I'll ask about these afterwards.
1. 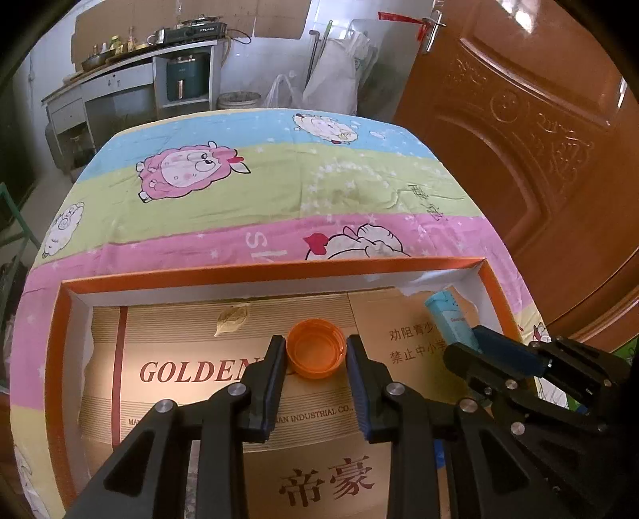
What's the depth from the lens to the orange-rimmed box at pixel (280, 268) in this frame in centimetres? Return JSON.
{"result_cm": 12.5}
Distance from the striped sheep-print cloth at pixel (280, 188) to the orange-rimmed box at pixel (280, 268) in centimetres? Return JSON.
{"result_cm": 11.1}
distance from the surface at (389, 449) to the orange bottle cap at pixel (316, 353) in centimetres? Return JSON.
{"result_cm": 6.9}
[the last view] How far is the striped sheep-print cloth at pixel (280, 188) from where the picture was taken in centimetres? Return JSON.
{"result_cm": 20.5}
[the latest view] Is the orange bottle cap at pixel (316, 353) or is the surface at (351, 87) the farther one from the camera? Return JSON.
{"result": "surface at (351, 87)"}
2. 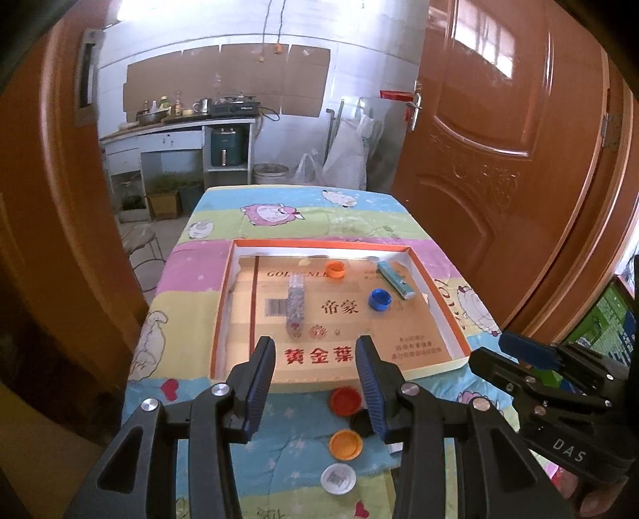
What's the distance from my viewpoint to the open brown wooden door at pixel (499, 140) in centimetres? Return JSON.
{"result_cm": 47.4}
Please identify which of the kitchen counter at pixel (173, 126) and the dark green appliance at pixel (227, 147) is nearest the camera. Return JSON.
{"result": "kitchen counter"}
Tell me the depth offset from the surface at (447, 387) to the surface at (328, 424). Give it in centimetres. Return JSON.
{"result_cm": -3.6}
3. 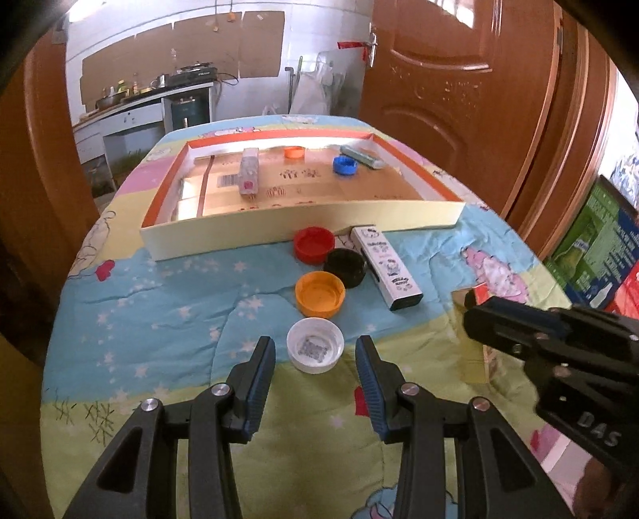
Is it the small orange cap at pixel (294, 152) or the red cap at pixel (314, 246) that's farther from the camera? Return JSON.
{"result": "small orange cap"}
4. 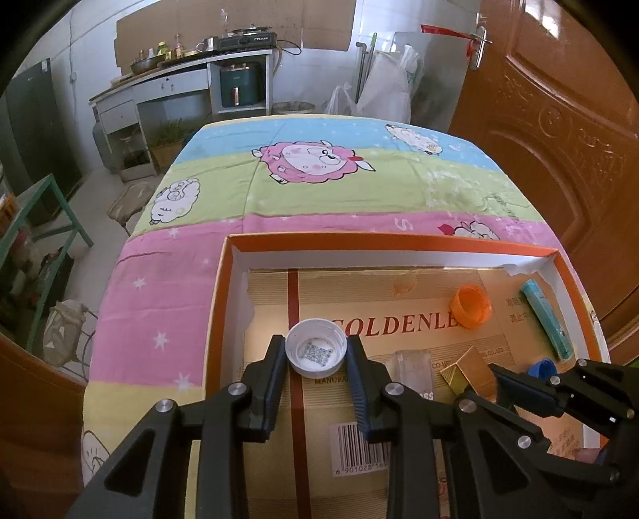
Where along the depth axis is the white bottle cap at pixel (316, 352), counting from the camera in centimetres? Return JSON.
{"result_cm": 12.0}
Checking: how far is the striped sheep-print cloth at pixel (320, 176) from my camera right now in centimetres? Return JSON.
{"result_cm": 22.9}
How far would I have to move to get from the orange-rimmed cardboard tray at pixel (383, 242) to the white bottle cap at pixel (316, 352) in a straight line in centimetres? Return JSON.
{"result_cm": 7.6}
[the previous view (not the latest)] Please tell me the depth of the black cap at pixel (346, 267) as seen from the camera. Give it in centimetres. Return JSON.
{"result_cm": 16.6}
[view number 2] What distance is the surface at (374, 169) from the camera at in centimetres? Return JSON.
{"result_cm": 155.3}
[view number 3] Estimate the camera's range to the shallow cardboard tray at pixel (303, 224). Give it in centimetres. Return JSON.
{"result_cm": 18.4}
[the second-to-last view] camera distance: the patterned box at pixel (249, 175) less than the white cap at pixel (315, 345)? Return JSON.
{"result": false}
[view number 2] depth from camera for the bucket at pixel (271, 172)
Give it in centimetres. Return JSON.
{"result_cm": 174.2}
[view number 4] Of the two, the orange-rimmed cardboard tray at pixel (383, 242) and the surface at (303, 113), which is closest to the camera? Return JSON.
{"result": "orange-rimmed cardboard tray at pixel (383, 242)"}
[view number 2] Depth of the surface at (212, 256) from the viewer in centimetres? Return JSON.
{"result_cm": 36.7}
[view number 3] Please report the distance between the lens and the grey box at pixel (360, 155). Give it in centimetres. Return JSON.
{"result_cm": 30.9}
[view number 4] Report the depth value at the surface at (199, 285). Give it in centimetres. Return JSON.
{"result_cm": 14.8}
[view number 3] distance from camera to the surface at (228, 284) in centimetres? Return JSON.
{"result_cm": 15.9}
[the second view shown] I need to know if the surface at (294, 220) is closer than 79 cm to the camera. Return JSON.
{"result": true}
